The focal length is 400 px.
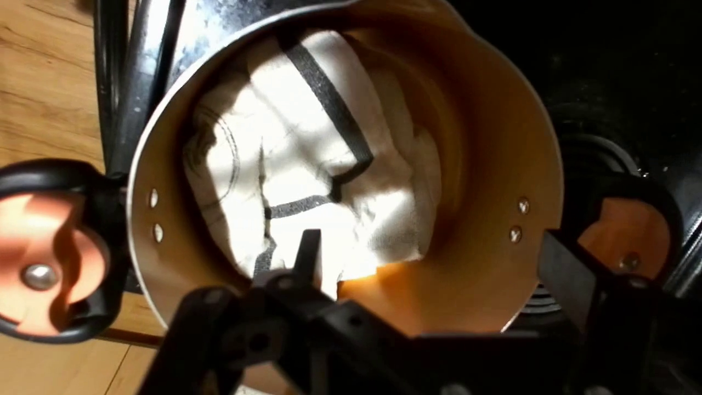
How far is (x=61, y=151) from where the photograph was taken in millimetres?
1205

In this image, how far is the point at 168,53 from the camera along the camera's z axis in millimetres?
286

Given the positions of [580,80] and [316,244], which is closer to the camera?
[316,244]

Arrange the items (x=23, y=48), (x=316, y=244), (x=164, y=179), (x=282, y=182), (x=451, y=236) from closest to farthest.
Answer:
(x=316, y=244), (x=164, y=179), (x=282, y=182), (x=451, y=236), (x=23, y=48)

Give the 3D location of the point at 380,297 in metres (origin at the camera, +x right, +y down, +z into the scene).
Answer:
(0.022, 0.082, 0.334)

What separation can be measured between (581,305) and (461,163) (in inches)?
8.93

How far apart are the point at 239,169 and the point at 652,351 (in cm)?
21.8

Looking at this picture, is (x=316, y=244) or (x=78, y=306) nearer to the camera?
(x=316, y=244)

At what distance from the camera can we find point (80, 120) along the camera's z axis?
1.18m

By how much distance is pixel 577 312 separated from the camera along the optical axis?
13.4 centimetres

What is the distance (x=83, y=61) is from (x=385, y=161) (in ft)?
3.93

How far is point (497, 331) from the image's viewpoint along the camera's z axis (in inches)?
9.60

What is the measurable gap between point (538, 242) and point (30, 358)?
1.52 m

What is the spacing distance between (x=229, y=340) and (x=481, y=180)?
0.851 feet

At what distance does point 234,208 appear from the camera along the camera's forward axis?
0.27 meters

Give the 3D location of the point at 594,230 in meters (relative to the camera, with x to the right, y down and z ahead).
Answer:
(0.129, 0.017, 0.216)

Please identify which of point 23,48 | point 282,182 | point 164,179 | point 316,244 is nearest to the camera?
point 316,244

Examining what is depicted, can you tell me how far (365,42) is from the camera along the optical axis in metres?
0.29

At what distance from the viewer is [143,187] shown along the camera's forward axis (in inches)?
7.51

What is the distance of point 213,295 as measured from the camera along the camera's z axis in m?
0.10

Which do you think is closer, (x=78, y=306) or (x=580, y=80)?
(x=78, y=306)

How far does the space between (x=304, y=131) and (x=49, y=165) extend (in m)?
0.13

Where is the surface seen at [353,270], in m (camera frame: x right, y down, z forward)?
(0.000, 0.057, 0.318)
